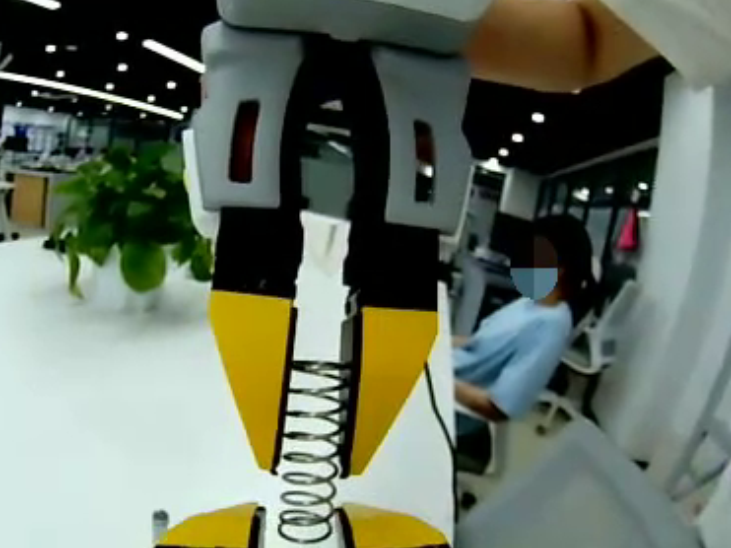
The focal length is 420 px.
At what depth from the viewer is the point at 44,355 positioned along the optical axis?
0.423 metres

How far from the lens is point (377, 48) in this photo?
0.386ft

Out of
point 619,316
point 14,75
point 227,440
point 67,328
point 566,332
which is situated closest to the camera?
point 227,440

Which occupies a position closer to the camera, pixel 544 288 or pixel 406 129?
pixel 406 129

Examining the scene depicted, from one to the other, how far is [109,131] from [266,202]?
21.606ft

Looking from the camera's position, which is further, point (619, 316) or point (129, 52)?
point (129, 52)

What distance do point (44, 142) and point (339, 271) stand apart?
19.178 feet

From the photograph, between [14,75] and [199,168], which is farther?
[14,75]

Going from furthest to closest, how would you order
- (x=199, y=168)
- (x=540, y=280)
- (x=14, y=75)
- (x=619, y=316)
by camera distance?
1. (x=14, y=75)
2. (x=619, y=316)
3. (x=540, y=280)
4. (x=199, y=168)

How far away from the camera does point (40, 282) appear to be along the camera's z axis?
651 millimetres

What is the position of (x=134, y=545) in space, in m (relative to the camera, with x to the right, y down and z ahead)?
(-0.164, 0.202, 0.226)

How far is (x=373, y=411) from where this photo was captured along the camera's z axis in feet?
0.336

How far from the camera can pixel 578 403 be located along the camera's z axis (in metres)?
2.630

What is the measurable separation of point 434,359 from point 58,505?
0.692 meters

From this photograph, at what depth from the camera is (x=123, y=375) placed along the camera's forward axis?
0.450 meters

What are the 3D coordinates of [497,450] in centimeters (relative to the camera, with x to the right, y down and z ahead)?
(42.7, 52.8, 116.8)

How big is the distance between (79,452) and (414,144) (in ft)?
1.266

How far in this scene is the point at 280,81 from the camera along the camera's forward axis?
11.1cm

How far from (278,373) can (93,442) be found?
35.1 cm

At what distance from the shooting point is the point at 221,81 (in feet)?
0.350

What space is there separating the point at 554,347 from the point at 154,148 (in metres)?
0.976

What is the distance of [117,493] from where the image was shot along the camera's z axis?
0.268 meters

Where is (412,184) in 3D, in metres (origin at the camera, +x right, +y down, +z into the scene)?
(0.013, -0.025, 0.114)
